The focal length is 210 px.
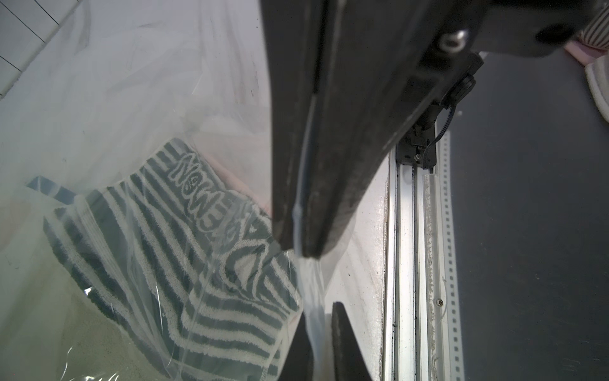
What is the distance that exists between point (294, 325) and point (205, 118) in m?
0.34

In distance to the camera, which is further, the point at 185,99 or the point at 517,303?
the point at 185,99

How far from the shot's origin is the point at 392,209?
35.1cm

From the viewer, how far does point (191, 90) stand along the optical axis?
1.300 ft

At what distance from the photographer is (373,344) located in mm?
287

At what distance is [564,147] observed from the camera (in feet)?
1.34

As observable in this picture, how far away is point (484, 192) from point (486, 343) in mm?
218

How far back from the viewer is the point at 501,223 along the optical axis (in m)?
0.35

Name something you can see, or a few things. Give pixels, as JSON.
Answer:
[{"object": "striped towel", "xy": [197, 263]}]

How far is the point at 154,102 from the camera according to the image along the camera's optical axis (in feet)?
1.25

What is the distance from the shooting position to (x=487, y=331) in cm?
30.0

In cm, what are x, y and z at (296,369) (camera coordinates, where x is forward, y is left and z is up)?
(6.1, 0.5, -4.8)

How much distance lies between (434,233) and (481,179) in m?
0.14

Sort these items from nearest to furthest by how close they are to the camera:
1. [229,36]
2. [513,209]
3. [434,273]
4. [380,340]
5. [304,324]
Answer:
[304,324] < [380,340] < [434,273] < [513,209] < [229,36]

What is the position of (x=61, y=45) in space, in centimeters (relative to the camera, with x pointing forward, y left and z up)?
(41.0, 48.6, 26.0)

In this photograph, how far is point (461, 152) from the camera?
0.39 meters

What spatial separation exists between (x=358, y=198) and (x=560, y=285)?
47.0 centimetres

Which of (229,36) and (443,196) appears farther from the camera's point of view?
(229,36)
